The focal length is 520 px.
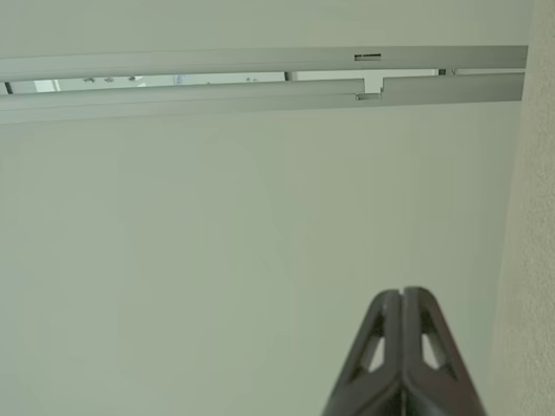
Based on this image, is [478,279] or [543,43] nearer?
[543,43]

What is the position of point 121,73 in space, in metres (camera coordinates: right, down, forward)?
(-0.201, -0.176, 0.767)

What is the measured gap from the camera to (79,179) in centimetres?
82.6

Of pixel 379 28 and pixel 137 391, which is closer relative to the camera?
pixel 379 28

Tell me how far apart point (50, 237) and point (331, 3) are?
541 mm

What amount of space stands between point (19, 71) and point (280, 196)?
1.222 ft

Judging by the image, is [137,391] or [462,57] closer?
[462,57]

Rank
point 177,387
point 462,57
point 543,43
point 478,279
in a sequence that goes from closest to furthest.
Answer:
1. point 543,43
2. point 462,57
3. point 478,279
4. point 177,387

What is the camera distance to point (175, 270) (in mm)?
880

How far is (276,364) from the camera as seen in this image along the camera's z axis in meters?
0.95

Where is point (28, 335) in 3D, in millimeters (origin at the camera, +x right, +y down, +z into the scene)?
(-414, 220, 962)

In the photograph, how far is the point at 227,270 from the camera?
0.88 m

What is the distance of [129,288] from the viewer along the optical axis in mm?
900

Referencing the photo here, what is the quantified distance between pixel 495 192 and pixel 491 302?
212 millimetres

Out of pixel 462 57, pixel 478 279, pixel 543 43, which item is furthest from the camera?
pixel 478 279

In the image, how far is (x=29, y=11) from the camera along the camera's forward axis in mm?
750

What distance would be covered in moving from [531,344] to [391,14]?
1.570 ft

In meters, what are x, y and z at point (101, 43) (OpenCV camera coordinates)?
(-0.221, -0.211, 0.757)

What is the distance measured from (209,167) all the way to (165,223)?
11.9 centimetres

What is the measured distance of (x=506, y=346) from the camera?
0.45m

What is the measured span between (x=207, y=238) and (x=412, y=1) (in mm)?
457

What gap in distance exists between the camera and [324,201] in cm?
80.7

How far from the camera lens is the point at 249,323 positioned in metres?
0.92
